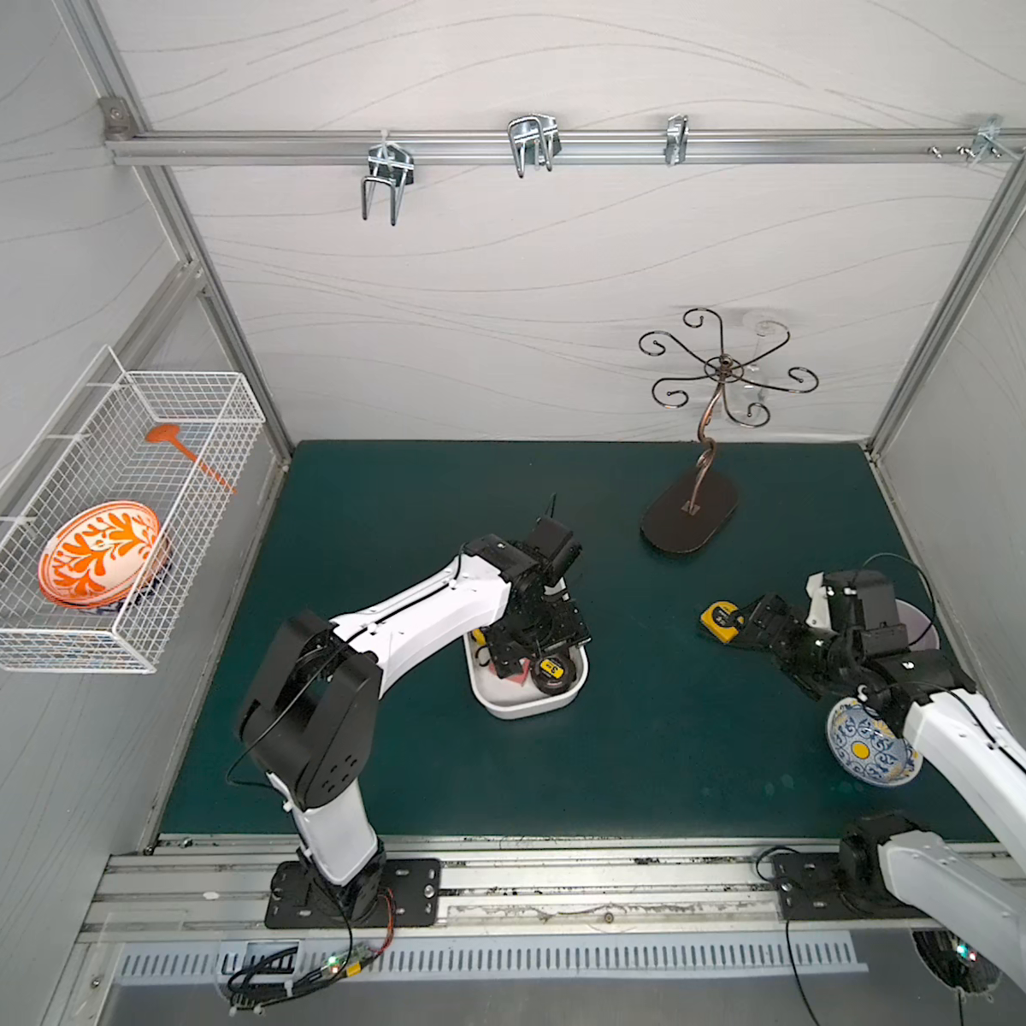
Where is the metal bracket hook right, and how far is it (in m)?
(988, 138), 0.783 m
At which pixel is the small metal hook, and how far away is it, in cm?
(676, 140), 80.0 cm
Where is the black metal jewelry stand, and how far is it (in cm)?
(690, 515), 111.0 cm
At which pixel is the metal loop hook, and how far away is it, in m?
(534, 138), 0.782 m
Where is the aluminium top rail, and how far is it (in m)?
(374, 151), 0.797 m
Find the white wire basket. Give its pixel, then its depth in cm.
(82, 556), 63.9 cm
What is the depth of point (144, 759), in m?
0.837
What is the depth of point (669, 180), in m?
0.887
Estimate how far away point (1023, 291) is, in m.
0.905
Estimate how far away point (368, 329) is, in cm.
105.9
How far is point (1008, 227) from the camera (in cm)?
91.2
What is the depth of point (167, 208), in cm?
87.0
